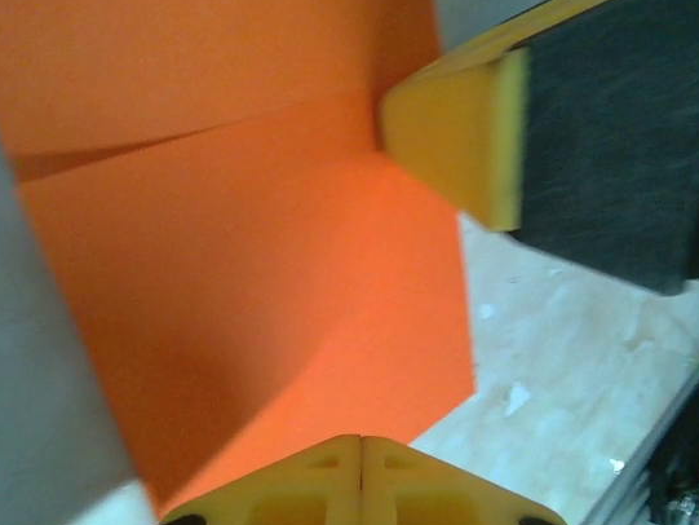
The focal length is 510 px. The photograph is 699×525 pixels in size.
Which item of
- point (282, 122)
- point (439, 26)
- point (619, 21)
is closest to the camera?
point (619, 21)

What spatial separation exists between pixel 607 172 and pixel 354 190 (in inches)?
2.09

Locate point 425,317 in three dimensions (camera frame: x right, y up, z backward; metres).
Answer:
(0.021, -0.015, -0.140)

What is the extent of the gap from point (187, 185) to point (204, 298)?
22 mm

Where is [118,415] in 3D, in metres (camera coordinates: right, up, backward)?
(-0.042, -0.028, -0.092)

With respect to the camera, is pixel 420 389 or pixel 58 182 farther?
pixel 420 389

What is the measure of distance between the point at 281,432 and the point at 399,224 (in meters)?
0.058

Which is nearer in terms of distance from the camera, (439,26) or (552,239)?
(552,239)

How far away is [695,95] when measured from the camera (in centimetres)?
7.8

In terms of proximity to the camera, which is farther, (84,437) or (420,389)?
(420,389)

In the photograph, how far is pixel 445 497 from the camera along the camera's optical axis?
0.232ft

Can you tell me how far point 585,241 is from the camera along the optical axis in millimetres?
94

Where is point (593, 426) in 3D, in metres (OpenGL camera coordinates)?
(0.111, -0.074, -0.225)

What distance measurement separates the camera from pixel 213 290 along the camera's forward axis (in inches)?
3.93

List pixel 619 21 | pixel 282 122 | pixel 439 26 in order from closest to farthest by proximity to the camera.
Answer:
pixel 619 21
pixel 282 122
pixel 439 26

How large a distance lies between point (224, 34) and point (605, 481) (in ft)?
0.857

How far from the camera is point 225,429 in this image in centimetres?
10.6

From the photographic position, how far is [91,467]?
9.1 centimetres

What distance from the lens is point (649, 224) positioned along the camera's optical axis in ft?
0.293

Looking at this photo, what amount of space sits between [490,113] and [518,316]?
100mm

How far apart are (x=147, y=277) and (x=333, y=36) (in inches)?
2.44

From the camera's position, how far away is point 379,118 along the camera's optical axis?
0.119 meters

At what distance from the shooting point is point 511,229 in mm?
97
